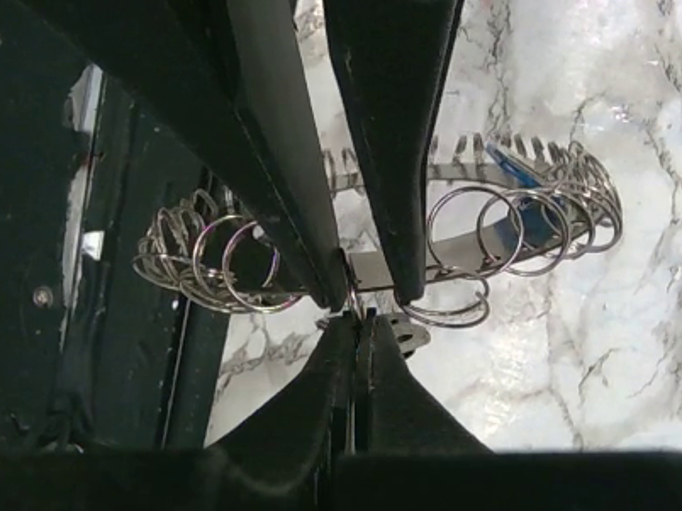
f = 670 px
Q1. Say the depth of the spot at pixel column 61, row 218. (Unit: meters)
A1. Depth: 0.370 m.

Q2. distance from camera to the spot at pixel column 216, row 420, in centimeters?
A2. Looks like 37.9 cm.

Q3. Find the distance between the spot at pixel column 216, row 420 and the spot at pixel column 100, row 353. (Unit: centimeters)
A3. Approximately 7.5 cm.

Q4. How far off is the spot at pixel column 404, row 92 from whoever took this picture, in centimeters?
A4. Looks like 9.2 cm.

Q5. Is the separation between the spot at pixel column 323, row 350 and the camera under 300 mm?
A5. yes

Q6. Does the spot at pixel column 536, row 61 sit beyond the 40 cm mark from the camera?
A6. no

